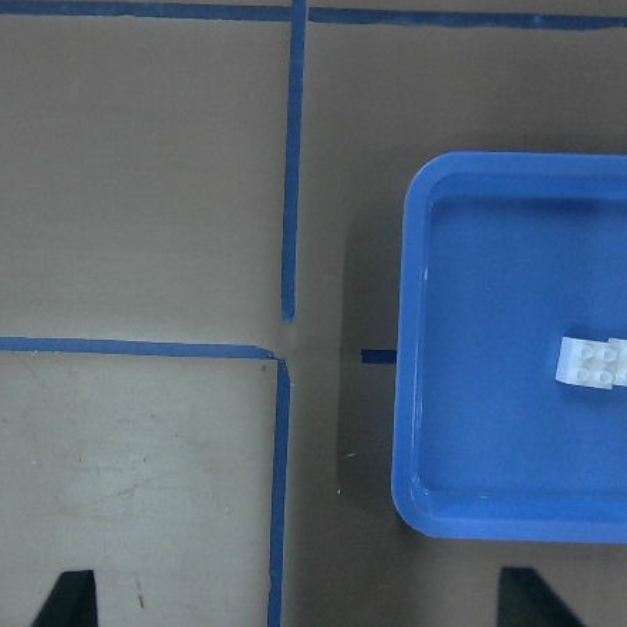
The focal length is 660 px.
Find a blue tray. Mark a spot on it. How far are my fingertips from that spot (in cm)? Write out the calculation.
Where the fingertips would meet: at (300, 576), depth ≈ 16.0 cm
Blue tray: at (532, 250), depth ≈ 47.6 cm
Forward = object depth - fingertip depth = 47.6 - 16.0 = 31.6 cm
Right of the fingertips ≈ 19.2 cm
Down from the fingertips ≈ -12.2 cm
Distance = √(forward² + right² + down²) = √(31.6² + 19.2² + (-12.2)²) = 38.9 cm
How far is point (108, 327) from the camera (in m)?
0.491
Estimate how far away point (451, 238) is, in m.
0.477
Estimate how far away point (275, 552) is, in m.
0.502
